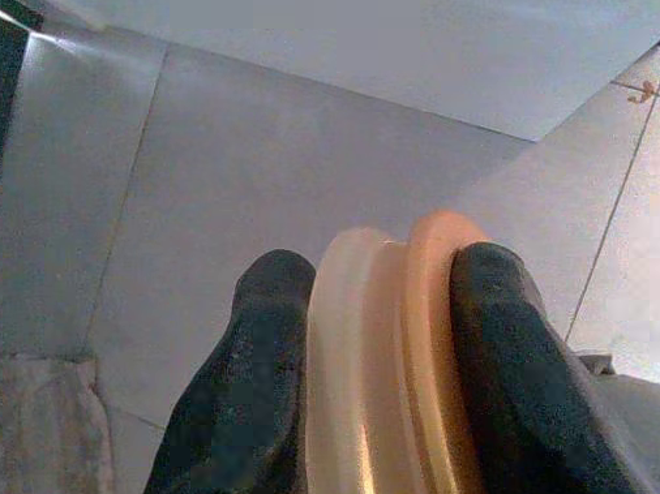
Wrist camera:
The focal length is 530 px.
**What's the range from the camera to the surface at (x=123, y=396)? No need to be exact.**
In this image, the depth of the surface at (x=123, y=396) is roughly 69 centimeters.

**Compute the depth of the surface at (x=313, y=378) in camera coordinates. No need to be exact.**
Looking through the camera, the surface at (x=313, y=378) is about 7 centimeters away.

**Which one is more in the foreground, the surface at (x=605, y=269) or the surface at (x=502, y=50)?**
Of the surface at (x=605, y=269) and the surface at (x=502, y=50), the lower depth value goes to the surface at (x=502, y=50).

**At what distance from the camera does the surface at (x=433, y=151) appear? No need to be exact.**
By my estimate, the surface at (x=433, y=151) is 62 centimeters from the camera.

**Range to the surface at (x=26, y=476)? No need to be exact.**
The depth at the surface at (x=26, y=476) is 70 centimeters.

**What's the distance to the surface at (x=129, y=290) from the camera position? No need to be exact.**
From the viewpoint of this photo, the surface at (x=129, y=290) is 69 centimeters away.

